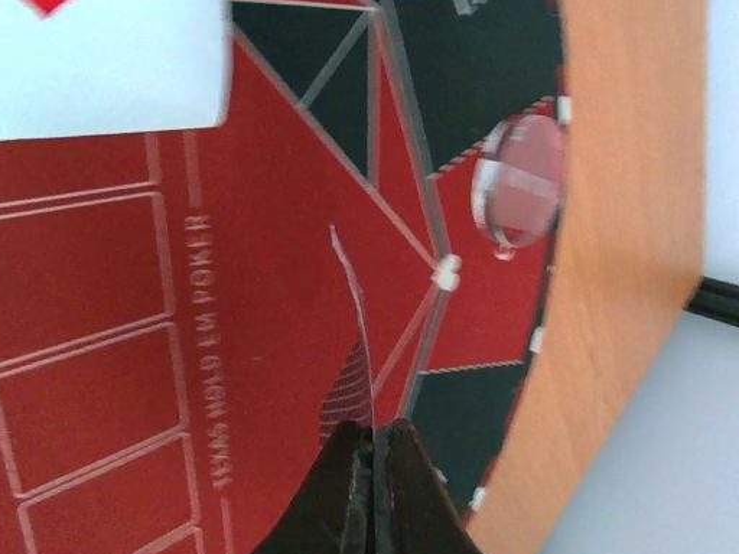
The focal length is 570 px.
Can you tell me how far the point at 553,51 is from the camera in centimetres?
25.5

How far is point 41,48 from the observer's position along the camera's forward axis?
0.383ft

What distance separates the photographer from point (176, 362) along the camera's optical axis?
16.4cm

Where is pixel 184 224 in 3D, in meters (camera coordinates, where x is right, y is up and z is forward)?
(-0.050, 0.014, 0.153)

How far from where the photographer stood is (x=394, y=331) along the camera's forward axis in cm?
23.0

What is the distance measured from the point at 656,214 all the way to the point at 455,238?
24.2 centimetres

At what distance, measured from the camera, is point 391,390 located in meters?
0.240

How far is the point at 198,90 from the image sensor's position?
0.143 m

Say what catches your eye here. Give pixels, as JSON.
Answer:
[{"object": "single playing card", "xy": [354, 394]}]

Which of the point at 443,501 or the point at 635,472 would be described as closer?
the point at 443,501

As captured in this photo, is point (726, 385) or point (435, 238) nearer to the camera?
point (435, 238)

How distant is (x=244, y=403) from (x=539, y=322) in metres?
0.192

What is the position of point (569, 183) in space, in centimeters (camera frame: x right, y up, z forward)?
(10.8, 5.0, 30.2)

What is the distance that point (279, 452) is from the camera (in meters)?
0.204

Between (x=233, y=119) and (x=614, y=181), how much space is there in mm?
265

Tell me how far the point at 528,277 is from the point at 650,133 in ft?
0.492

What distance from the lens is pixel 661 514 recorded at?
0.466 m

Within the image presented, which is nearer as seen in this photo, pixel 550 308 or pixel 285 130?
pixel 285 130
